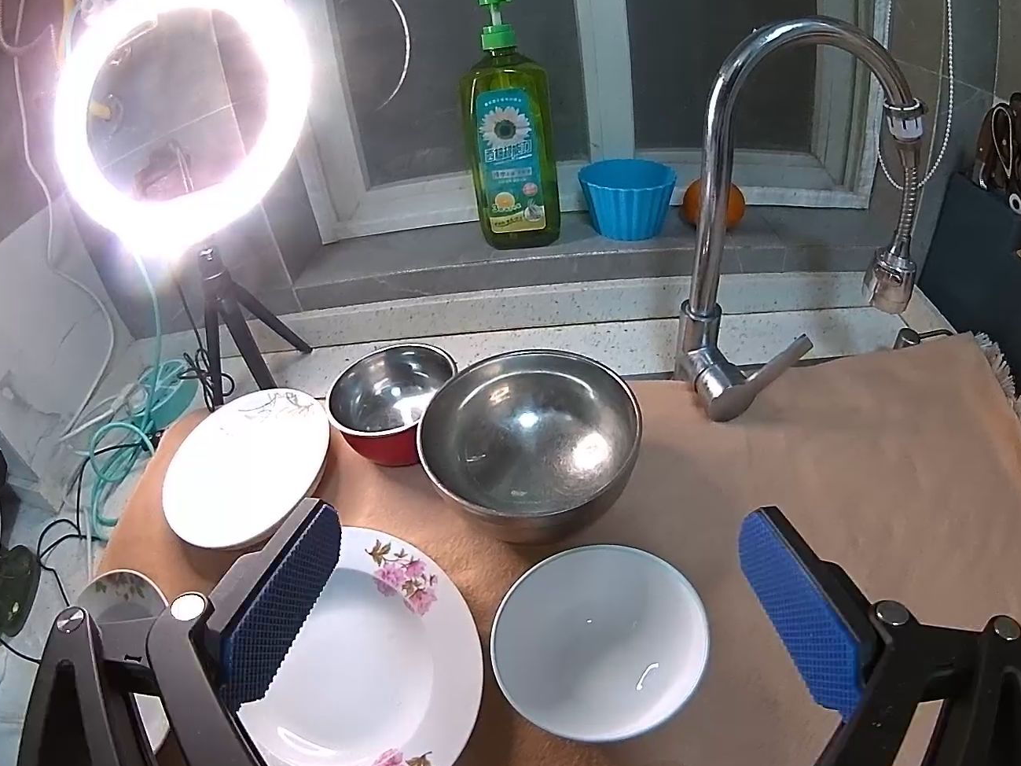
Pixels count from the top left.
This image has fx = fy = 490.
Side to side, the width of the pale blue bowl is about 3.6 inches.
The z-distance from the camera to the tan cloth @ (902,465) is 12.3 inches.
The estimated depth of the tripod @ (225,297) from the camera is 16.2 inches.
